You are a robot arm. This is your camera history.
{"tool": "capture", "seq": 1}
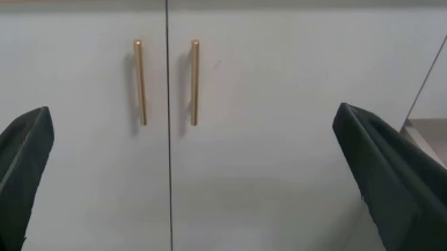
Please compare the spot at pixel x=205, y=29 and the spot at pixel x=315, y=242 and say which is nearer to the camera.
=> the spot at pixel x=205, y=29
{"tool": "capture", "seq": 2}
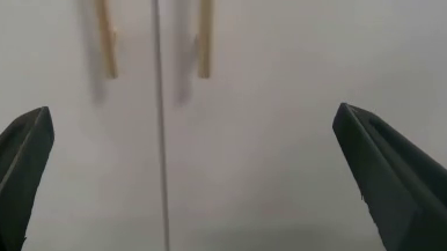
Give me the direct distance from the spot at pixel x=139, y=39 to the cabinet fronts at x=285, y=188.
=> ~26.5 centimeters
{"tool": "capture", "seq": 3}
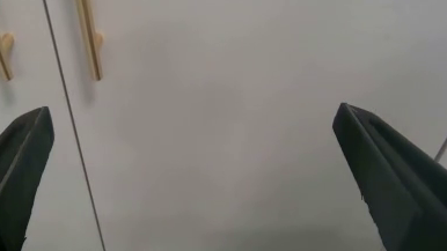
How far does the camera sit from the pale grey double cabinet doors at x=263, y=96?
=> ~37.7 centimeters
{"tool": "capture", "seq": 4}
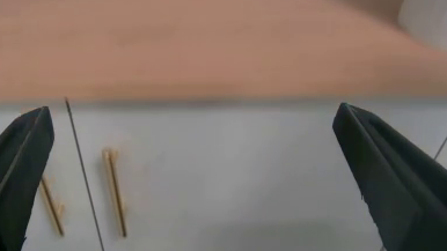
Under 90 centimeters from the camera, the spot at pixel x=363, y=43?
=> yes
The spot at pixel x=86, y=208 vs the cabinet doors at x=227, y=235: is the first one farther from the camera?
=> no
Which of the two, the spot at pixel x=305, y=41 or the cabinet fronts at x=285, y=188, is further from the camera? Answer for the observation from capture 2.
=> the cabinet fronts at x=285, y=188
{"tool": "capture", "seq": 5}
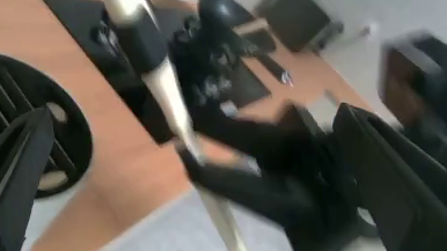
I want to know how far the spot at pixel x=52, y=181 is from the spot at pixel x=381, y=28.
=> ~201.2 centimeters
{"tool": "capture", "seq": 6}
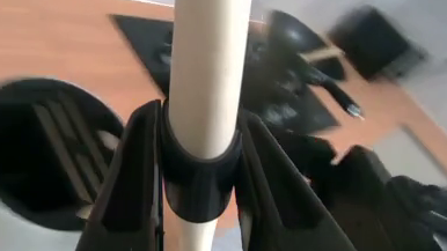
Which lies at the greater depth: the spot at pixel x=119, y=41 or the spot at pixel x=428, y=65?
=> the spot at pixel x=428, y=65
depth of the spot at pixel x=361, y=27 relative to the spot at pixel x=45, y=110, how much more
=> ~132.3 centimeters
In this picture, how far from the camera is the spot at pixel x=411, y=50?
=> ~160.5 centimeters
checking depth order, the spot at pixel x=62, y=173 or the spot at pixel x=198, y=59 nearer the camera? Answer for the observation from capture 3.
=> the spot at pixel x=198, y=59
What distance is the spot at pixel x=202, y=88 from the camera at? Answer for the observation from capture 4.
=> ~34.8 centimeters
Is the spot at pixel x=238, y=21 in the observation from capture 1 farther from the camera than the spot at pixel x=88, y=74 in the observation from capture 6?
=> no
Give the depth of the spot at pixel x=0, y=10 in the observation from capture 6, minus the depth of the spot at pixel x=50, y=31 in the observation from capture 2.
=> 29.7 centimeters
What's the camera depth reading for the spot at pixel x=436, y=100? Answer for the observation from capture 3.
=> ~40.2 centimeters
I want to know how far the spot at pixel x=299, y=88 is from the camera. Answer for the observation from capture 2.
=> ~38.3 centimeters
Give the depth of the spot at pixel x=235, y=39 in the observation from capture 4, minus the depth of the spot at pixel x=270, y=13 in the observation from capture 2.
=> 9.5 centimeters
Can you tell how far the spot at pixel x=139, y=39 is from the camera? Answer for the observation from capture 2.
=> ~32.7 centimeters
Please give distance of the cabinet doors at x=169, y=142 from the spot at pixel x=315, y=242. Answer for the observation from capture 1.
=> ~48.1 centimeters
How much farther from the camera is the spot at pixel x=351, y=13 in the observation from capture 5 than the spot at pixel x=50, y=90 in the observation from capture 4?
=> 165.5 centimeters
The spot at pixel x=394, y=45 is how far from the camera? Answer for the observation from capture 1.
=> ~60.9 centimeters
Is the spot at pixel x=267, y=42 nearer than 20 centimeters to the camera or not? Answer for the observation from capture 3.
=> no
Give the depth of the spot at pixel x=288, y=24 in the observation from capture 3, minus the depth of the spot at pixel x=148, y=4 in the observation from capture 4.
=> -16.7 centimeters
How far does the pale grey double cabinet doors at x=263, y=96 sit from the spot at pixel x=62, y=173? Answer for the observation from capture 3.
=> ~24.4 centimeters
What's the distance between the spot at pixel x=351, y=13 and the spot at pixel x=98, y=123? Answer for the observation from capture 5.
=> ~167.3 centimeters
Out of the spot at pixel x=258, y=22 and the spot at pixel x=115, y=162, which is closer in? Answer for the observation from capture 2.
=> the spot at pixel x=258, y=22
